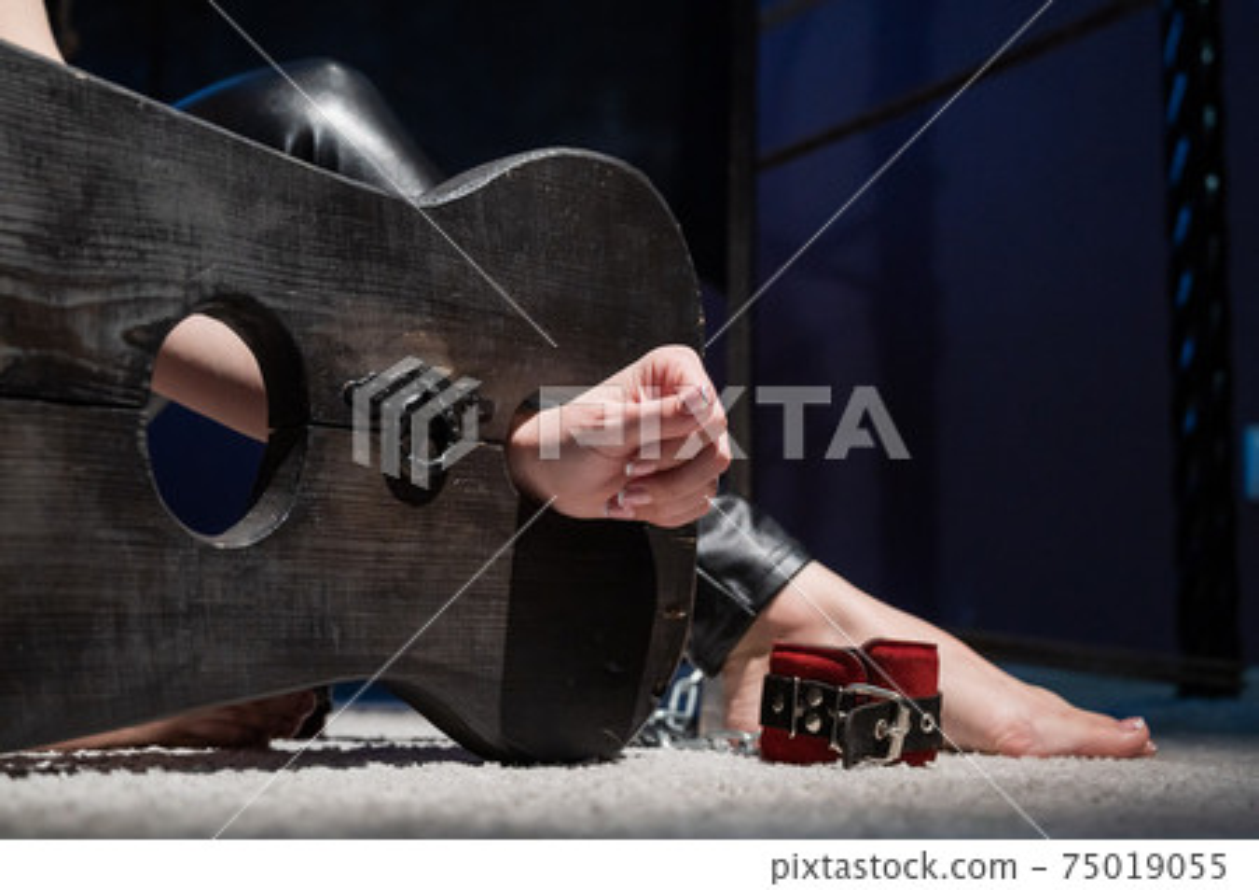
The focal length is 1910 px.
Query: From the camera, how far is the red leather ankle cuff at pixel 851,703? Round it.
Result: 0.96 m
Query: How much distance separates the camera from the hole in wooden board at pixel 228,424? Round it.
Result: 0.96 m
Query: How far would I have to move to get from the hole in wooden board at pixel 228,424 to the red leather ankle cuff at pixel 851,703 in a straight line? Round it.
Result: 0.34 m
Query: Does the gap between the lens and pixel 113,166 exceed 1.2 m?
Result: No
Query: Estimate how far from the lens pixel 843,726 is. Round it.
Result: 0.95 m
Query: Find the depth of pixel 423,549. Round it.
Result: 0.89 m
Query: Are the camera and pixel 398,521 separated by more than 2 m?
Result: No
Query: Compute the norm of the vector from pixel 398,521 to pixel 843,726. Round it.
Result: 0.25 m
